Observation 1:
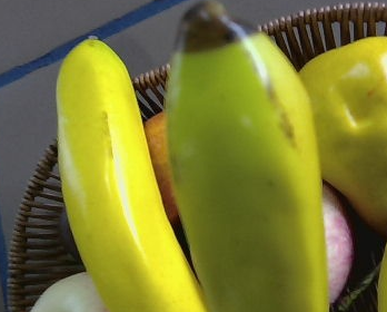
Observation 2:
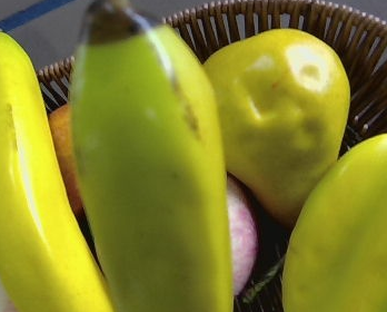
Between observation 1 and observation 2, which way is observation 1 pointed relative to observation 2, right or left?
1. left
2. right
1
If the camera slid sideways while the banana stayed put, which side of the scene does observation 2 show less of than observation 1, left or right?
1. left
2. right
1
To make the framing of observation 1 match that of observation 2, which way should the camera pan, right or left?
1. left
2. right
2
